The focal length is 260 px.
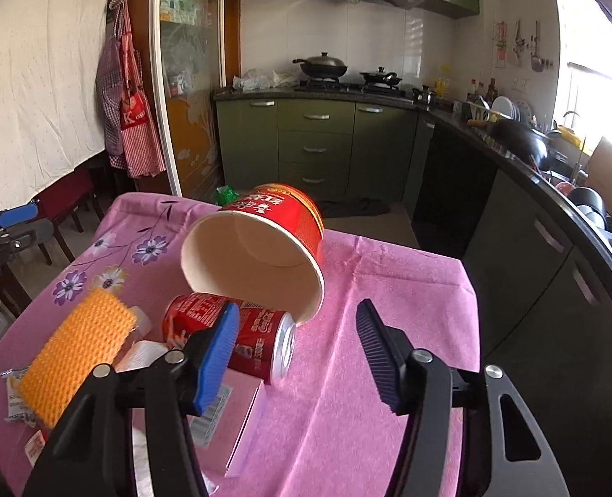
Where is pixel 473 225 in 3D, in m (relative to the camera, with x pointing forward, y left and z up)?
(0.791, -0.605, 0.079)

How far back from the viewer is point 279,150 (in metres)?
1.509

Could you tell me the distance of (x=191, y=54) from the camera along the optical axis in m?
0.987

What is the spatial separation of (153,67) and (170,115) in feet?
0.880

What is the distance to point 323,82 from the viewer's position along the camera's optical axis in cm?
142.7

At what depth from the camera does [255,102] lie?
4.342 feet

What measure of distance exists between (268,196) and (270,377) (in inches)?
5.34

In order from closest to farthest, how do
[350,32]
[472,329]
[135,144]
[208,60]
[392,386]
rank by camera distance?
1. [392,386]
2. [472,329]
3. [135,144]
4. [208,60]
5. [350,32]

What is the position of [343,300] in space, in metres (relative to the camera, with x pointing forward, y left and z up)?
(0.263, -0.040, -0.054)

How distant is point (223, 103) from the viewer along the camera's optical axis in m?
1.326

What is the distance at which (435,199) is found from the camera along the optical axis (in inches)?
44.25

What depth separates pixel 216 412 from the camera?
12.4cm

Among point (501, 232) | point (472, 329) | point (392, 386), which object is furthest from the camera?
point (501, 232)

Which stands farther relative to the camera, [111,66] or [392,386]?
[111,66]

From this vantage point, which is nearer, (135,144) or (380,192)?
(135,144)

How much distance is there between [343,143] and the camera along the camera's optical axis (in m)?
1.440

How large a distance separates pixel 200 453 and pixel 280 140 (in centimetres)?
157.0

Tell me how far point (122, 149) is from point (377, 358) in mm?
1298

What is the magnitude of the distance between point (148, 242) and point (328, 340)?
0.927 feet

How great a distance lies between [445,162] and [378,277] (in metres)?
0.999

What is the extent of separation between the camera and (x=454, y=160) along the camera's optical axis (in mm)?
921

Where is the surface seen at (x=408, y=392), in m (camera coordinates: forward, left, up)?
(0.063, -0.030, -0.042)

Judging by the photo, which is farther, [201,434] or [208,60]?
[208,60]
